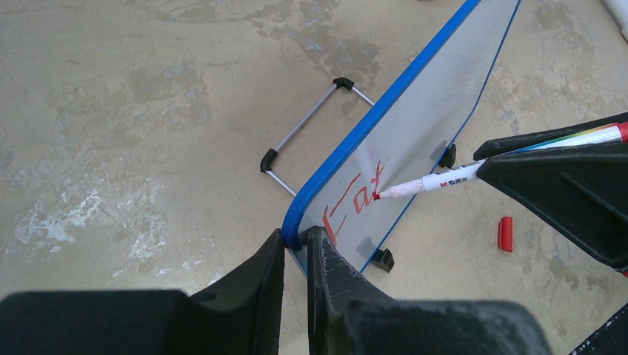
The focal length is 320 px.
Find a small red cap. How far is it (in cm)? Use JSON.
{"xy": [504, 237], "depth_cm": 37.5}
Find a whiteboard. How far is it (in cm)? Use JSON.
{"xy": [391, 151], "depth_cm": 18.0}
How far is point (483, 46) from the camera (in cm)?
23.8
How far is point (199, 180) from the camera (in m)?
0.311
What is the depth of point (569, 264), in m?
0.394
